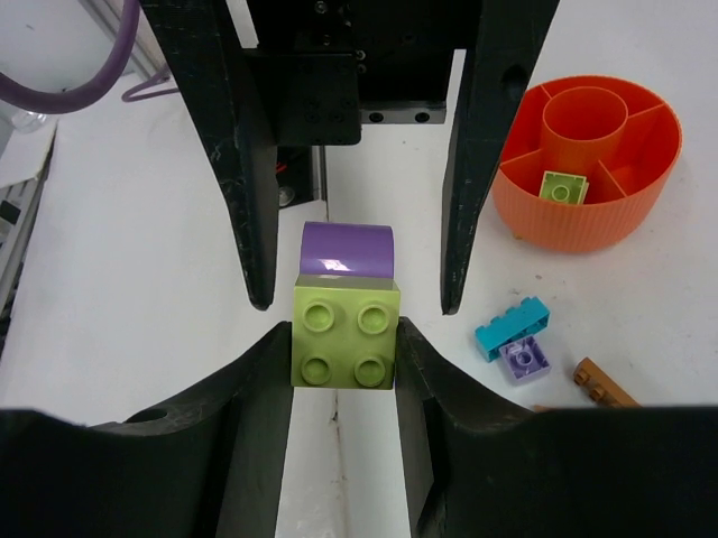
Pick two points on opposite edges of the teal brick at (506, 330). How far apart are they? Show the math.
True span: about 6.6 cm
Edges: (479, 348), (545, 306)
Span in pixels = sqrt((545 - 479)^2 + (348 - 306)^2) = 78 px
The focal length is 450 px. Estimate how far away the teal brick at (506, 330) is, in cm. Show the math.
Depth = focal length * true span / span in pixels = 450 * 6.6 / 78 = 38.1 cm
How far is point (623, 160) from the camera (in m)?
0.412
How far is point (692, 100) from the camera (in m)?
0.467
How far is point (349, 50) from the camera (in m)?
0.152
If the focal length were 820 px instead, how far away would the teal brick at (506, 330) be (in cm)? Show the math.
Depth = focal length * true span / span in pixels = 820 * 6.6 / 78 = 69.4 cm
